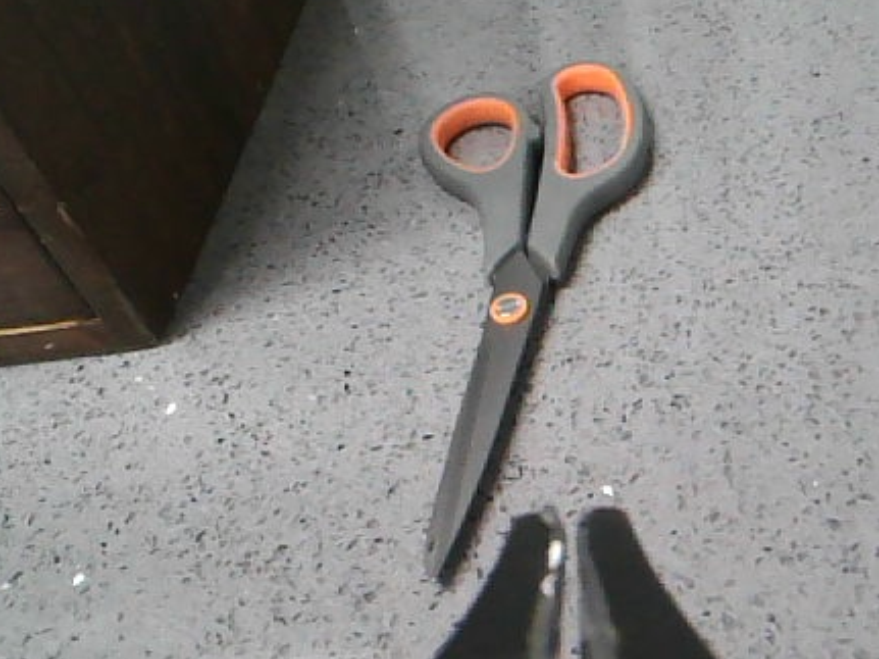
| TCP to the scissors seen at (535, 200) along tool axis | 21.1 cm |
